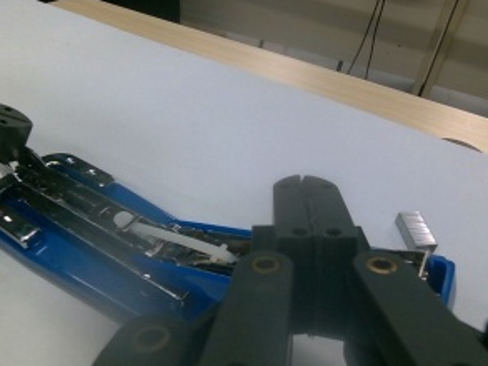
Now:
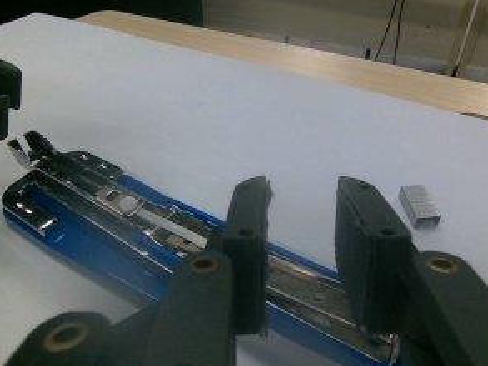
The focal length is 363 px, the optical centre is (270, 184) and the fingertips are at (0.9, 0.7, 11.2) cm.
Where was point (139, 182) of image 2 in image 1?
[131, 192]
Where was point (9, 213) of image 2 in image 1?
out of view
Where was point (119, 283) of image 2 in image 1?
[109, 303]
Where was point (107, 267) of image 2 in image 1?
[97, 285]
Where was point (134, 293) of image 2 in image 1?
[125, 313]
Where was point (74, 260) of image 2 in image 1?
[58, 276]
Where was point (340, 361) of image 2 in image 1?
out of view
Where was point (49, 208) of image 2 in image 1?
[31, 218]
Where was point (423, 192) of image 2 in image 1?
[419, 219]
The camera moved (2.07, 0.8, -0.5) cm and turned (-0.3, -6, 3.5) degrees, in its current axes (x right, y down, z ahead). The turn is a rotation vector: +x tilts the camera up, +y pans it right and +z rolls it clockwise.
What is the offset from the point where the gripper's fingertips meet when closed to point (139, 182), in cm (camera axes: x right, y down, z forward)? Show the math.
In image 1: (131, 192)
Lens distortion: small
Corrected for the turn = (131, 192) rotated by (0.3, 6, -3.5) degrees = (174, 197)
Shift in x = 174 - 139 = 35 px
Pixels from centre = 174 - 270 = -96 px
Depth = (focal length * move right - pixels from centre * move ahead) / shift = (363 * 2.07 - (-96) * (-0.5)) / 35 = (751.41 - 48) / 35 = 703.41 / 35 = 20.1 cm
Right of the camera = (x - centre x) * depth / focal length = (139 - 270) * 20.1 / 363 = -7.3 cm
Down from the camera = (y - centre y) * depth / focal length = (182 - 184) * 20.1 / 363 = -0.1 cm
From the fingertips = (right, down, depth) - fingertips = (-7.3, -0.1, 20.1) - (0.9, 0.7, 11.2) = (-8.2, -0.8, 8.9) cm
Between the fingers? no
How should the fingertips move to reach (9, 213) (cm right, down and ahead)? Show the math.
In image 1: out of view, so can't triangulate
Depth by eye: about 19.1 cm
Right of the camera: about -13.9 cm
Down from the camera: about 1.6 cm
From the fingertips = (right, down, depth) - fingertips = (-13.9, 1.6, 19.1) - (0.9, 0.7, 11.2) = (-14.8, 0.9, 7.9) cm
Between the fingers? no
